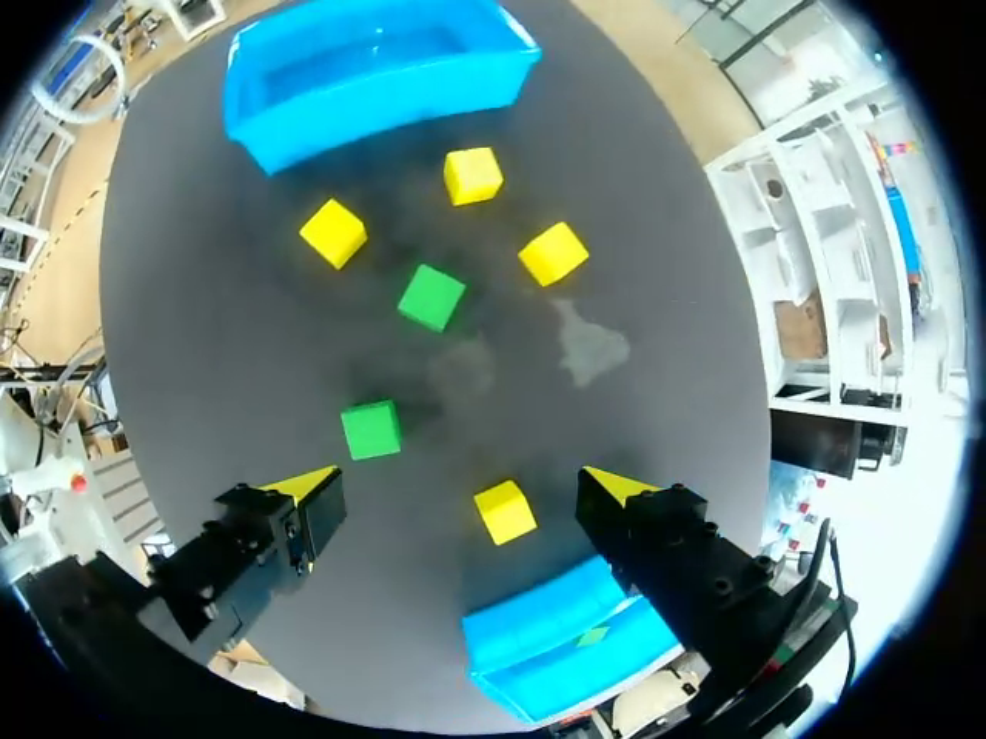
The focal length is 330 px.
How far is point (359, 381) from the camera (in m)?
0.21
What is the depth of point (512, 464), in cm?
22.0
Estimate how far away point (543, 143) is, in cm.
22.4
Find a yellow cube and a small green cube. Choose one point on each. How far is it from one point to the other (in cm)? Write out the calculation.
Yellow cube: pixel (333, 231), depth ≈ 17.6 cm
Small green cube: pixel (433, 293), depth ≈ 18.6 cm
Difference across the image ≈ 7.4 cm
Depth difference = 18.6 − 17.6 = 1.0 cm
Total distance = √(difference across the image² + depth difference²) = √(7.4² + 1.0²) = 7.5 cm
